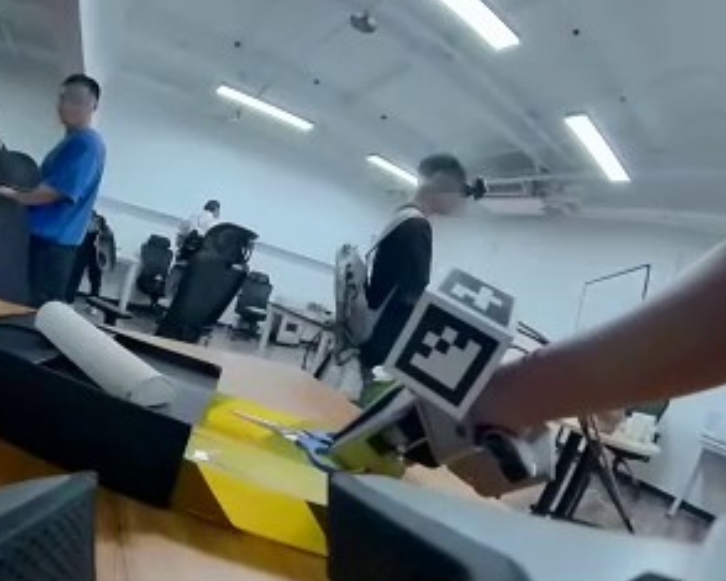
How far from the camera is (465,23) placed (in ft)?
10.254

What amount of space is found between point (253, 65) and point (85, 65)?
241.8cm

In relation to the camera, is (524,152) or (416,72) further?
(524,152)

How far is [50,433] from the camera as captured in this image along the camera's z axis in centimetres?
21.1

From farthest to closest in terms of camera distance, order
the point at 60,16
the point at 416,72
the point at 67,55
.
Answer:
the point at 416,72, the point at 67,55, the point at 60,16

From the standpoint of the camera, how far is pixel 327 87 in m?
4.370

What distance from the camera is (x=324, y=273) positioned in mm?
5667

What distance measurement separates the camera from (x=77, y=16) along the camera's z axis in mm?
1356

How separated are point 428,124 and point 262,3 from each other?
2.590m

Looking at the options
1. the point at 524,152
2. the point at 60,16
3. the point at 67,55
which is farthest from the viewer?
the point at 524,152

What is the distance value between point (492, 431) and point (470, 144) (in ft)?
18.034

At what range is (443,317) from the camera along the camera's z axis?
259 mm

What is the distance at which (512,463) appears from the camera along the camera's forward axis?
0.279 metres

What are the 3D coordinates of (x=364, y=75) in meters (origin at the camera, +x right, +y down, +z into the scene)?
(0.146, -2.400, 4.068)

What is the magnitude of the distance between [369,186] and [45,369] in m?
6.060

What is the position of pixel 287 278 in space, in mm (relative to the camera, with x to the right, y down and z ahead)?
(-1061, -182, 5390)

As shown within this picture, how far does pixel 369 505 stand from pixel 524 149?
5231 mm

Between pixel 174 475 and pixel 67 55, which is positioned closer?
pixel 174 475

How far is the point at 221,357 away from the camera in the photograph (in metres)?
0.782

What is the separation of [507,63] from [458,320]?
422.5 centimetres

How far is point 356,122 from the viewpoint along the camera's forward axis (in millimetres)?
5125

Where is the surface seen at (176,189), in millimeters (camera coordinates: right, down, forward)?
(-2337, -1378, 4370)

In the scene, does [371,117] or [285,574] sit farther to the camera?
[371,117]
